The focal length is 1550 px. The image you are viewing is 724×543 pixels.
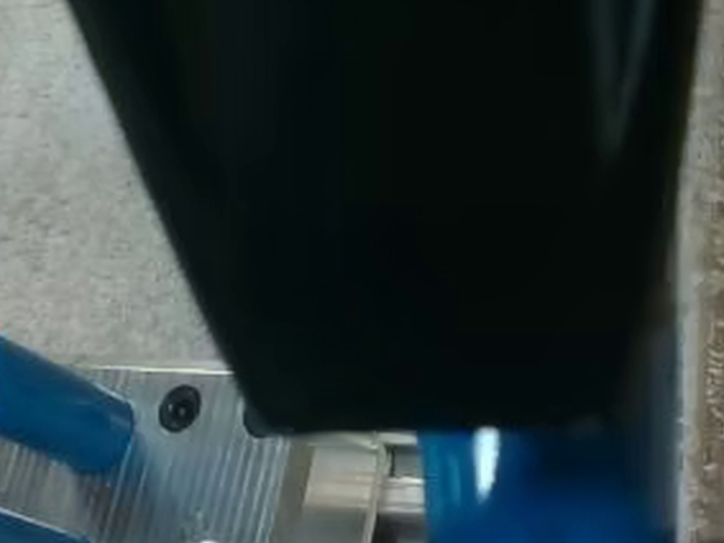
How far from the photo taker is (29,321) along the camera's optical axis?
432 mm

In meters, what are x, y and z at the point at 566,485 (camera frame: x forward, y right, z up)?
(0.080, 0.011, -0.011)

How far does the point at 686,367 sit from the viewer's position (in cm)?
33.4

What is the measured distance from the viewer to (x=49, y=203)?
445 mm

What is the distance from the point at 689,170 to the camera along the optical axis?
352 millimetres

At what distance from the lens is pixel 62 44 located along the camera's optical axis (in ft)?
1.53

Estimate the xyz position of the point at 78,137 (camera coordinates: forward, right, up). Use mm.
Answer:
(449, -80, 38)

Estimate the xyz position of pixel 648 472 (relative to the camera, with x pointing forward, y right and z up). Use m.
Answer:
(0.082, 0.015, -0.011)

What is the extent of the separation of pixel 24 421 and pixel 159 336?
9.9 centimetres

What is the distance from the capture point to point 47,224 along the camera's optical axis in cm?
44.3

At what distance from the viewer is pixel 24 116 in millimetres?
463

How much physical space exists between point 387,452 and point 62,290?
0.433 ft

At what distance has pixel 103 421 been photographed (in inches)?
12.87

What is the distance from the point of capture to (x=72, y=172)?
0.45 metres
